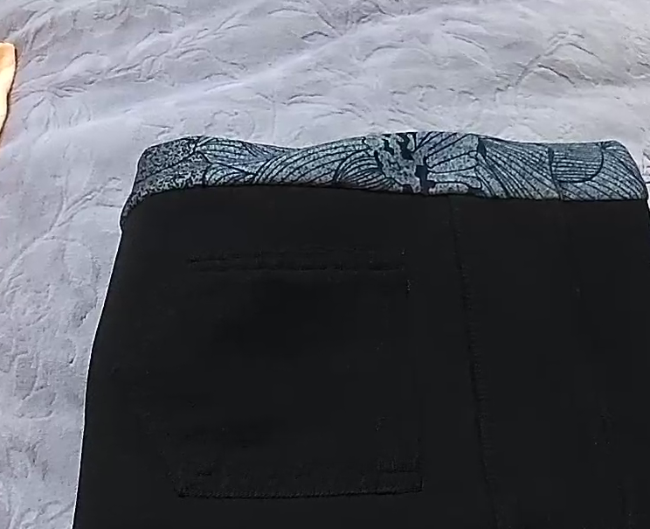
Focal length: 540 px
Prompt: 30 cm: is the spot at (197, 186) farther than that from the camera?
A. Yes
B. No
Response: B. No

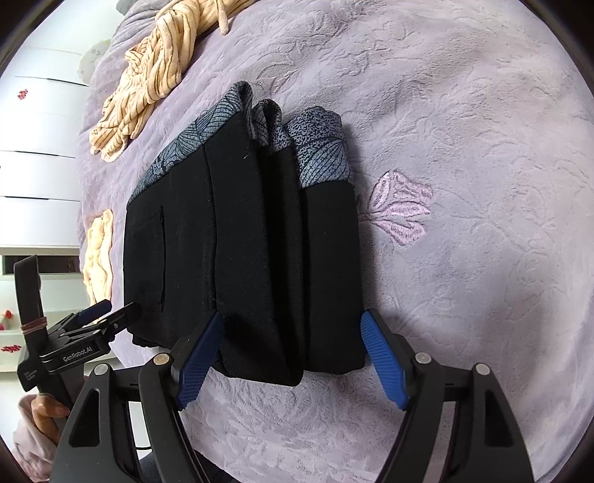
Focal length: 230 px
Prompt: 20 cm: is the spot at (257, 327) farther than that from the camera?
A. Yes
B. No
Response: B. No

